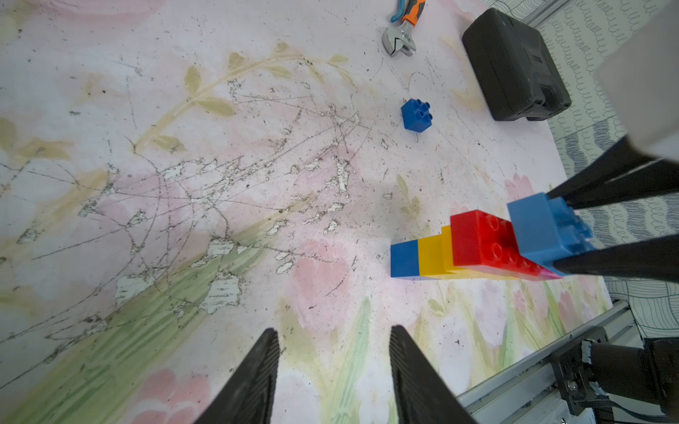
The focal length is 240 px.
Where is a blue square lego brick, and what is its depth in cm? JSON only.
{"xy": [552, 233], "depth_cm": 12.7}
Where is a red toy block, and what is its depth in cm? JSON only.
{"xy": [484, 240], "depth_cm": 14.2}
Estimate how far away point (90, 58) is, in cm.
16.9
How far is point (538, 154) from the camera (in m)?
0.520
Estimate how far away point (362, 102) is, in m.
0.293
